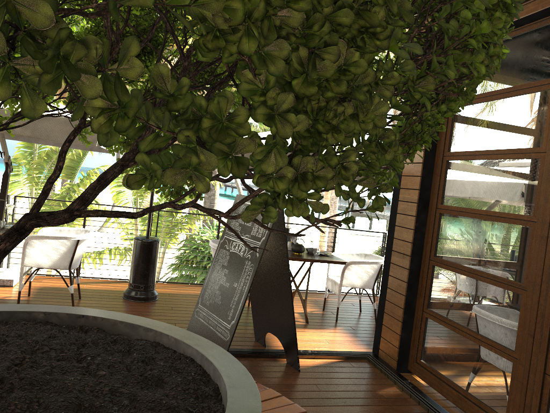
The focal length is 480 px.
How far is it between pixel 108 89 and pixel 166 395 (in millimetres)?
1378

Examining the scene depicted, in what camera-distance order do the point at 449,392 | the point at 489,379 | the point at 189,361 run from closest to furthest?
the point at 189,361, the point at 489,379, the point at 449,392

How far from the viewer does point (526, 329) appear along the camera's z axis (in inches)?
120

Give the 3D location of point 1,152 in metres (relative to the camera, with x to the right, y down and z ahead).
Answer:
(-1.26, -0.20, 2.20)

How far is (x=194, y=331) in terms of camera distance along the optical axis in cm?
411

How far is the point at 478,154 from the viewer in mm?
3673

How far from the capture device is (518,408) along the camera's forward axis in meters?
3.03

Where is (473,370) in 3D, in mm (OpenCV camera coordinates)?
(1451, 1266, 3482)

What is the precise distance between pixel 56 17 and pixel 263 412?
2071 mm

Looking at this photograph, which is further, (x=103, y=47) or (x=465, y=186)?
(x=465, y=186)

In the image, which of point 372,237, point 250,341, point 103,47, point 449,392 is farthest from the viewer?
point 372,237

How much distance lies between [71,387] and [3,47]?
4.50 ft

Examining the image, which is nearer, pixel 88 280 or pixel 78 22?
pixel 78 22

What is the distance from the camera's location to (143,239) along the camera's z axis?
18.0ft

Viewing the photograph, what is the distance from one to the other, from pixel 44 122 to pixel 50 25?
4.02 m

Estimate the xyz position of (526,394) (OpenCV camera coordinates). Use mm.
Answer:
(1574, 1234, 2979)

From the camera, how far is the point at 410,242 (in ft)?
13.9

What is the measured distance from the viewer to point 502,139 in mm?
3457

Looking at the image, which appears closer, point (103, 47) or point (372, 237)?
point (103, 47)

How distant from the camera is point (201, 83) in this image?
94.1 inches

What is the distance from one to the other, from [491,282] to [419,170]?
1.19m

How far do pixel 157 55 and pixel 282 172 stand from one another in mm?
2077

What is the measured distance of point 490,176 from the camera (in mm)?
3538
